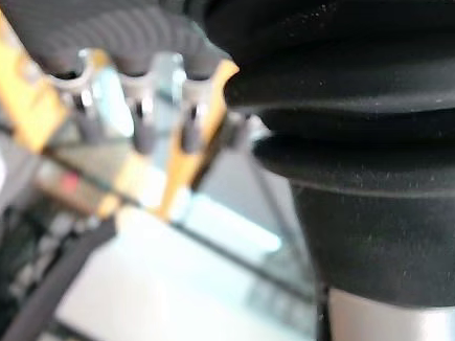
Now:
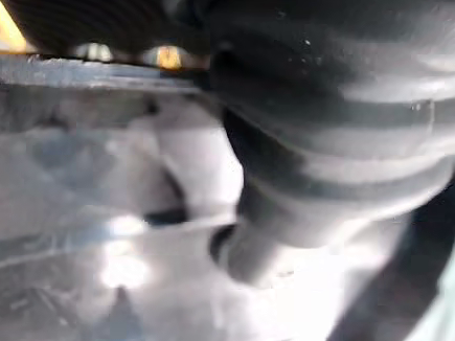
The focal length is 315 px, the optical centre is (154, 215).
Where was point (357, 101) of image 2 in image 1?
moved
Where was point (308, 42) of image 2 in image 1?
on the gripper
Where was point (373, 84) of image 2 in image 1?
moved
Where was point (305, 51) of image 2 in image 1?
on the gripper
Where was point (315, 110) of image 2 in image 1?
on the gripper
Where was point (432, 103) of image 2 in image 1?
moved
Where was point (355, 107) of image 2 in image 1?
moved
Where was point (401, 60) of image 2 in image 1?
moved
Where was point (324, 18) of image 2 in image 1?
on the gripper
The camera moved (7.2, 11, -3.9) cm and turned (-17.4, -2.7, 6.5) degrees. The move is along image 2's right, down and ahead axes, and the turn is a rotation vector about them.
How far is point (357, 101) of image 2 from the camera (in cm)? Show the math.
In image 1: it moved, so can't triangulate
Depth by eye: about 5.0 cm
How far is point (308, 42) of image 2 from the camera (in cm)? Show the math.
In image 1: it moves with the camera, so can't triangulate
Depth by eye: about 4.6 cm
